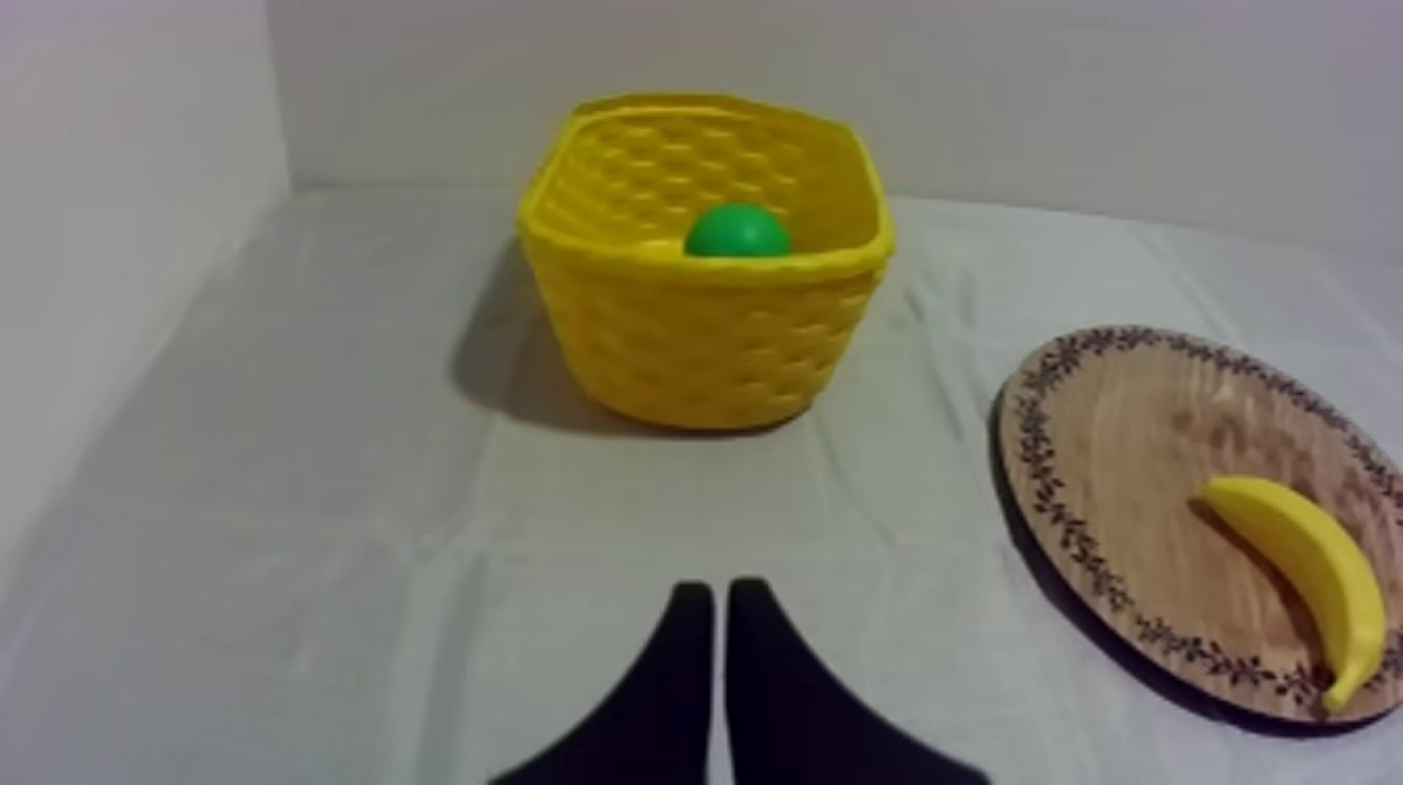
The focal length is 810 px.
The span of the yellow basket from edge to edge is 17.2 centimeters.
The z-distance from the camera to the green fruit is 47.6 centimeters.
